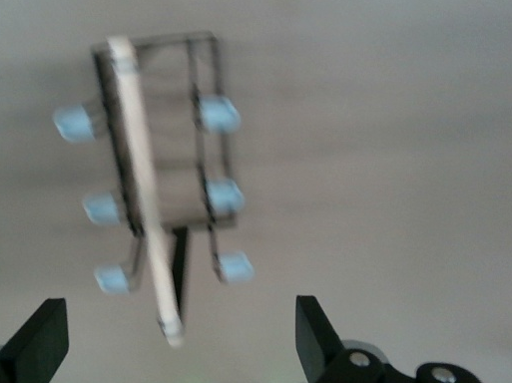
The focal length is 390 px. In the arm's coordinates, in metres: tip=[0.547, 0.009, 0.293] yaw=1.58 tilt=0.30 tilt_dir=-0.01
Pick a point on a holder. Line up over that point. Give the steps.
Holder: at (203, 166)
Where the gripper would land: (198, 114)
Offset right in the picture ≈ 0.002 m
Offset up in the picture ≈ -0.063 m
Picture right, in the arm's axes = (cos(yaw), sin(yaw)) = (cos(1.58), sin(1.58)) = (-0.009, 1.000)
Picture up, in the arm's axes = (-sin(yaw), cos(yaw)) = (-1.000, -0.009)
Move = offset right × picture right + offset up × picture up = 0.002 × (-0.009, 1.000) + (-0.063) × (-1.000, -0.009) = (0.063, 0.003) m
Target = tip + move = (0.547, 0.009) + (0.063, 0.003) = (0.610, 0.012) m
Distance to move = √(0.063² + 0.003²) = 0.063 m
Lined up to begin with (within 0.02 m)? 0.063 ≥ 0.02, so no
